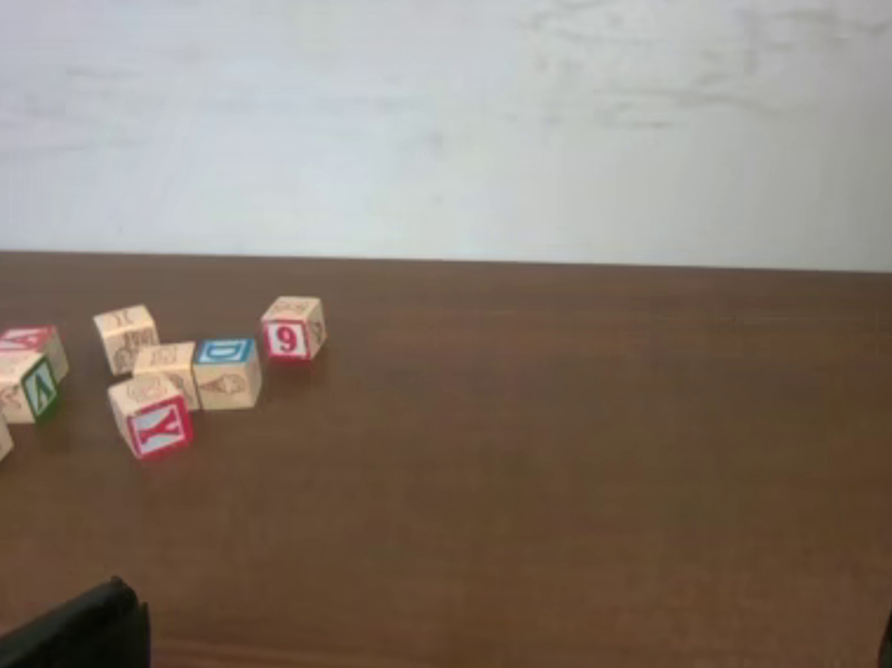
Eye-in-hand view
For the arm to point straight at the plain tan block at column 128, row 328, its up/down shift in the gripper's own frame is 4 in down.
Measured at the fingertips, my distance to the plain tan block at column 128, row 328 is 17 in.
